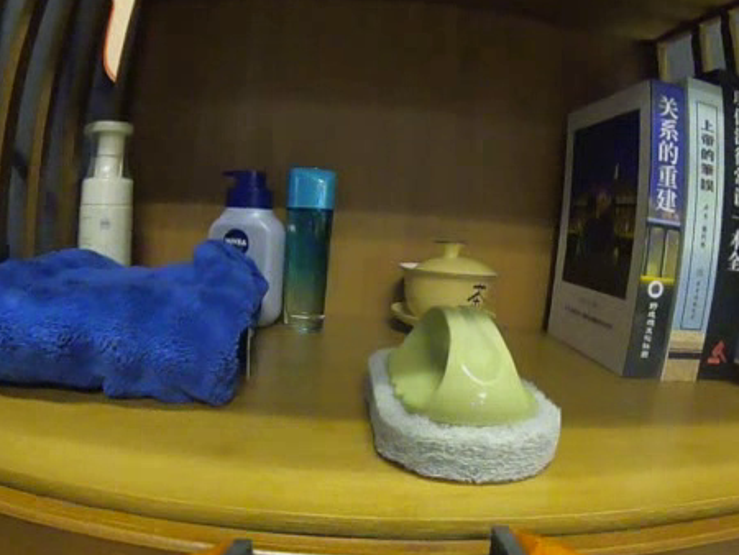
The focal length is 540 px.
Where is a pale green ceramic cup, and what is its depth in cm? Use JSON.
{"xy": [450, 365], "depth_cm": 19.5}
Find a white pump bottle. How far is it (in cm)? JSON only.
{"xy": [107, 189], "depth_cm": 37.1}
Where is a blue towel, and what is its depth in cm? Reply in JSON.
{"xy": [69, 321], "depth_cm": 20.8}
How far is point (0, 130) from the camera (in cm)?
25.0
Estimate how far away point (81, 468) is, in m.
0.165
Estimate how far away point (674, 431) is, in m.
0.239
